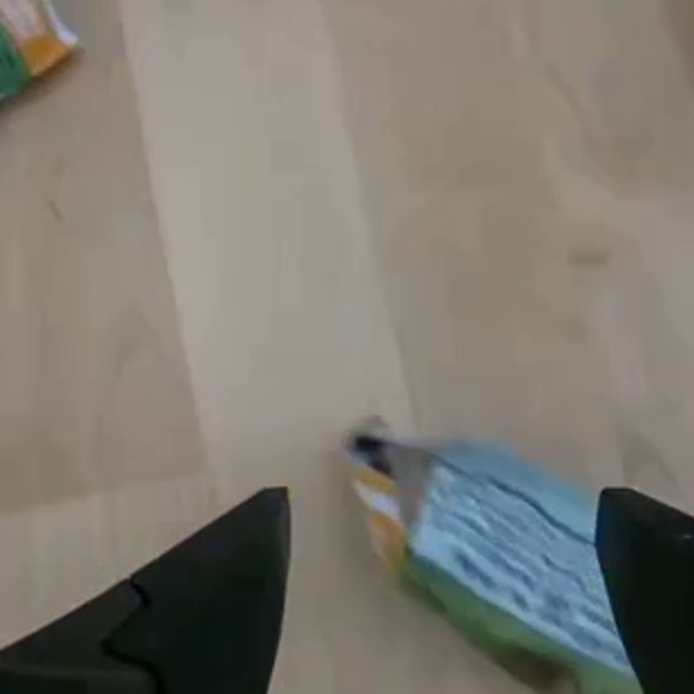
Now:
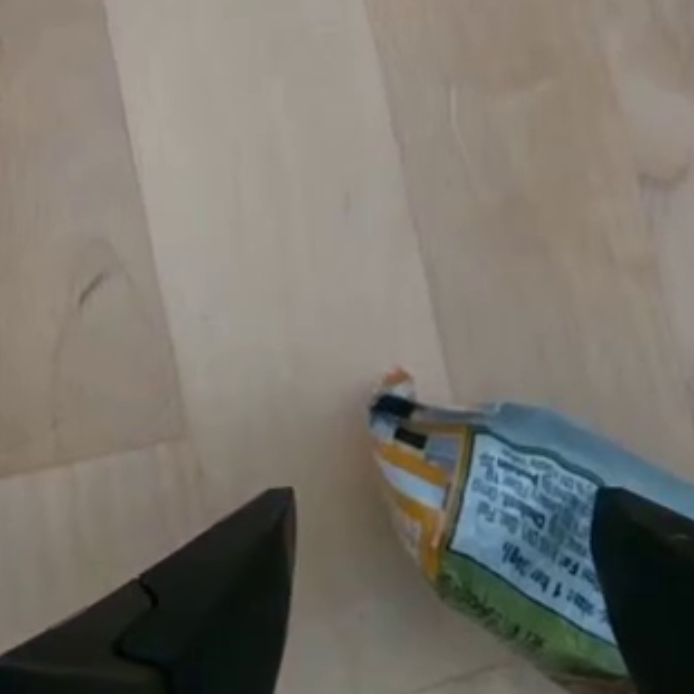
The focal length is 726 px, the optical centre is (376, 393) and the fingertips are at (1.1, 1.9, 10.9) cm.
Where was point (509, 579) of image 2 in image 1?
[462, 581]
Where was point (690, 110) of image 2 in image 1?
[613, 201]
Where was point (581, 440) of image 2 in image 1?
[520, 468]
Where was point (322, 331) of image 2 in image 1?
[311, 384]
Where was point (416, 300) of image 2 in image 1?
[387, 358]
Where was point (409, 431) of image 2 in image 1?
[381, 463]
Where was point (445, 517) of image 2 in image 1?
[409, 530]
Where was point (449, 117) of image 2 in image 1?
[416, 213]
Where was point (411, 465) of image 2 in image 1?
[383, 489]
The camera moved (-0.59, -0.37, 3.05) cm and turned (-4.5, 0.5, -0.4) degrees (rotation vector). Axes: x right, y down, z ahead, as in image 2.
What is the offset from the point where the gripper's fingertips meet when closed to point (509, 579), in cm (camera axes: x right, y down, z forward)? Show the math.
Match in image 1: (462, 581)
Lens distortion: small
With the camera's turn undone = (462, 581) rotated by (4.5, -0.5, 0.4) degrees = (453, 522)
Shift in y = 522 − 579 = -57 px
Pixels from centre = 522 − 393 = 129 px
Depth = (focal length × move down − pixels from centre × move ahead) ÷ shift = (726 × (-0.37) − 129 × 3.05) ÷ (-57) = (-268.62 − 393.45) ÷ (-57) = -662.07 ÷ (-57) = 11.6 cm
Right of the camera = (x − centre x) × depth ÷ focal length = (509 − 376) × 11.6 ÷ 726 = 2.1 cm
Down from the camera = (y − centre y) × depth ÷ focal length = (579 − 393) × 11.6 ÷ 726 = 3.0 cm
Offset = (right, down, depth) − fingertips = (2.1, 3.0, 11.6) − (1.1, 1.9, 10.9) = (1.0, 1.1, 0.7) cm
Would the fingertips close on that exact spot? maybe
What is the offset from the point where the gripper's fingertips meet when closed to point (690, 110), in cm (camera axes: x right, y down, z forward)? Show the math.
Match in image 1: (613, 201)
Lens distortion: small
With the camera's turn undone = (613, 201) rotated by (4.5, -0.5, 0.4) degrees = (613, 141)
Shift in x = 613 − 690 = -77 px
Pixels from centre = 613 − 376 = 237 px
Depth = (focal length × move right − pixels from centre × move ahead) ÷ shift = (726 × (-0.59) − 237 × 3.05) ÷ (-77) = (-428.34 − 722.85) ÷ (-77) = -1151.19 ÷ (-77) = 15.0 cm
Right of the camera = (x − centre x) × depth ÷ focal length = (690 − 376) × 15.0 ÷ 726 = 6.5 cm
Down from the camera = (y − centre y) × depth ÷ focal length = (110 − 393) × 15.0 ÷ 726 = -5.8 cm
Offset = (right, down, depth) − fingertips = (6.5, -5.8, 15.0) − (1.1, 1.9, 10.9) = (5.4, -7.7, 4.1) cm
Would the fingertips close on that exact spot? no
